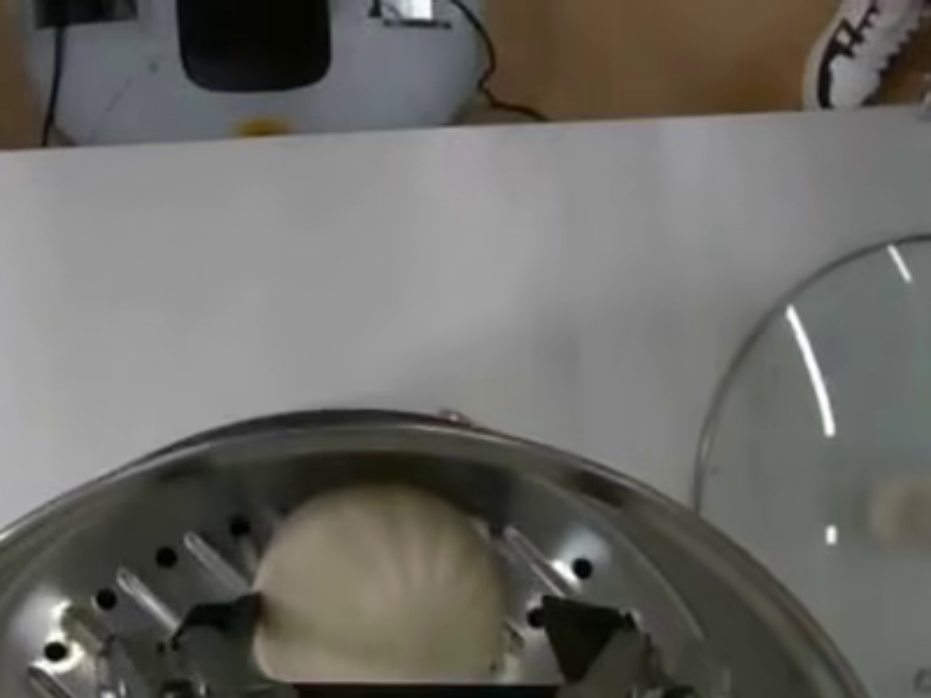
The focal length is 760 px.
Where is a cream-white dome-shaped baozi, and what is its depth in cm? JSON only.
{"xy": [380, 582], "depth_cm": 21.6}
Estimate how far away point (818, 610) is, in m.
0.411
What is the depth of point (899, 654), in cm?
41.4
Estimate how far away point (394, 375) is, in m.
0.394
